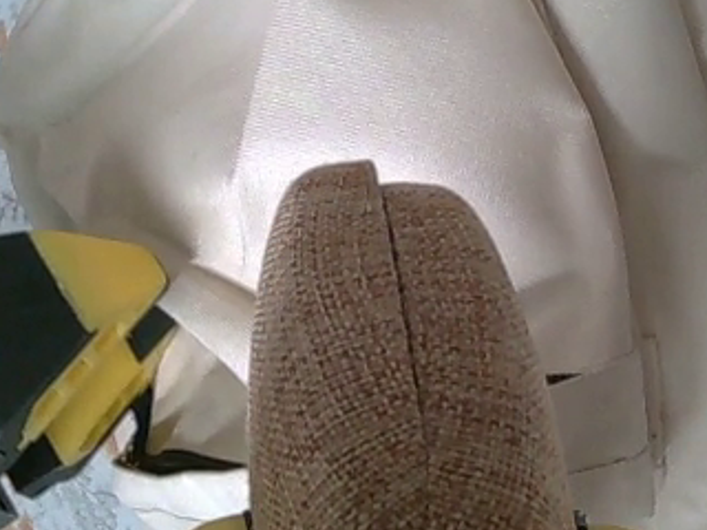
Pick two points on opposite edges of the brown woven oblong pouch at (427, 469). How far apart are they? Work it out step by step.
True size ≈ 2.9 cm
Endpoints: (249, 474), (561, 466)
Apparent size = √((561 - 249)² + (474 - 466)²) = 312 px
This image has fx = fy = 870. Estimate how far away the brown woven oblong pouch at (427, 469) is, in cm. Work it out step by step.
Depth = focal length × true size / apparent size = 870 × 2.9 / 312 = 8.1 cm
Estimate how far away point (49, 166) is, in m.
0.34
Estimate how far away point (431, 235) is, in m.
0.09
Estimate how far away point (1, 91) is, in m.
0.34
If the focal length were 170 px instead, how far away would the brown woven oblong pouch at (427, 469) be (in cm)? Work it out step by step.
Depth = focal length × true size / apparent size = 170 × 2.9 / 312 = 1.6 cm
